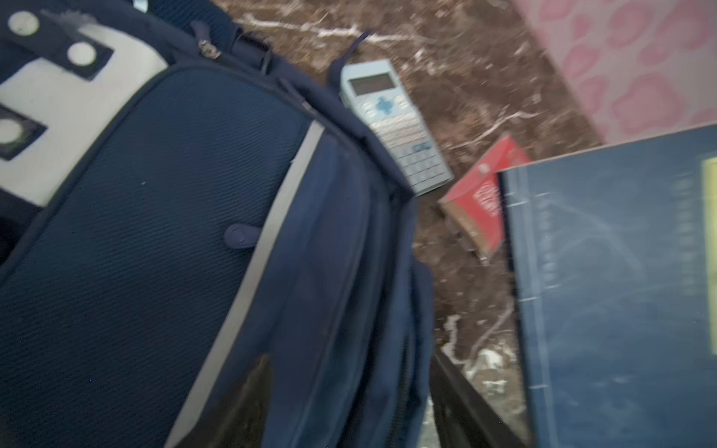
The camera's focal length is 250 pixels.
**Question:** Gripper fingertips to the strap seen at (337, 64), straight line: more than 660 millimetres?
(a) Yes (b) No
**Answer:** b

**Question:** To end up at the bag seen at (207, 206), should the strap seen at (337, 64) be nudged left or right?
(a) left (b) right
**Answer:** a

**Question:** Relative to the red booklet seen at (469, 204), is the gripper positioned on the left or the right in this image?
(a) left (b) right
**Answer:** a

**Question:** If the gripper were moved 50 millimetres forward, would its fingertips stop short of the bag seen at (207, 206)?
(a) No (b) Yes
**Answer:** b

